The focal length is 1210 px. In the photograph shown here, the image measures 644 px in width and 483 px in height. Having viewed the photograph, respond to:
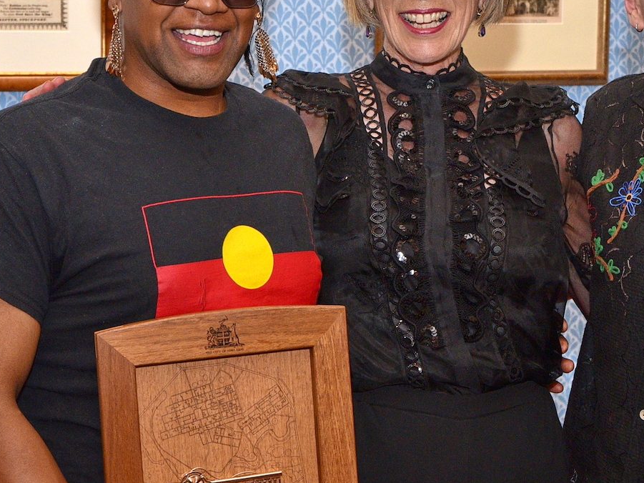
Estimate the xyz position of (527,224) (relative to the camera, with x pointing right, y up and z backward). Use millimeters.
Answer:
(391, 32, -2289)

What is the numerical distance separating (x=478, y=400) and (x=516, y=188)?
0.42 m

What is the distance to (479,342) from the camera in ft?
7.25

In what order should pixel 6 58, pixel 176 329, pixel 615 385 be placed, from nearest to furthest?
pixel 176 329 → pixel 615 385 → pixel 6 58

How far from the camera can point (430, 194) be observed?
2.27 metres

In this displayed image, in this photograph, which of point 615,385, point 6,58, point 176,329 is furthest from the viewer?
point 6,58

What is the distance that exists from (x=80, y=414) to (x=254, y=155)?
493 mm

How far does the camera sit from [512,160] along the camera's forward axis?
233cm

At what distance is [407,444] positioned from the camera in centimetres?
215

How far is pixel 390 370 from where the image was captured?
86.3 inches

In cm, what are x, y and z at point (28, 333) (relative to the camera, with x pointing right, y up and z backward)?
(-40, -13, -171)

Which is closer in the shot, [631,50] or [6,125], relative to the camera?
[6,125]

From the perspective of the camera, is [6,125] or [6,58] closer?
[6,125]

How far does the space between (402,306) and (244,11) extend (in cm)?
63

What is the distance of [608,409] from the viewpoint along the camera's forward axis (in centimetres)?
225

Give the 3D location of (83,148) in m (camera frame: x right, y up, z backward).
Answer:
(-0.35, 0.14, -1.80)

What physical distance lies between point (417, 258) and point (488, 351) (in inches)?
8.5

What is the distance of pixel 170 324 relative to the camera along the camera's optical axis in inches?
68.6

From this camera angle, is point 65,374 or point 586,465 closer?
point 65,374

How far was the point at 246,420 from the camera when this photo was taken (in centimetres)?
180

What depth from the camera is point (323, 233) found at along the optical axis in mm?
2250

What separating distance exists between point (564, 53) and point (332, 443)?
1.90m

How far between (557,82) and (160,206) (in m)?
1.90
